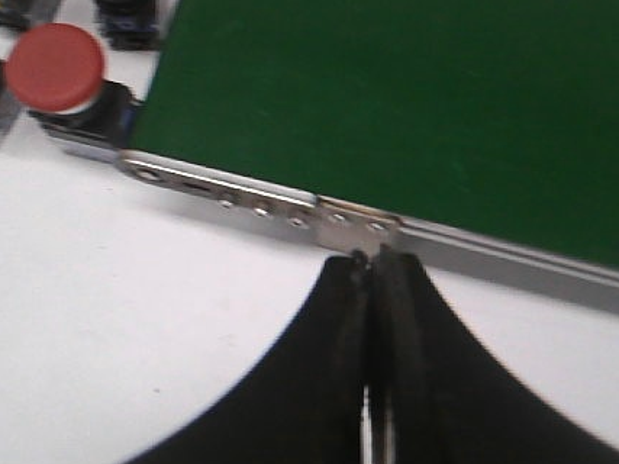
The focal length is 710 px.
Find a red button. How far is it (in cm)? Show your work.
Position in the image: (54, 70)
Opposite edges: (5, 68), (103, 68)
Size in the image = 103 − 5 = 98 px
Actual size ≈ 3.7 cm
Distance from the camera = focal length × actual size ÷ size in the image = 710 × 3.7 ÷ 98 = 26.8 cm
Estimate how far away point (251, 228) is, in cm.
34.0
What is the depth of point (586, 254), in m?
0.28
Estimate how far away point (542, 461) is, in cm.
6.4
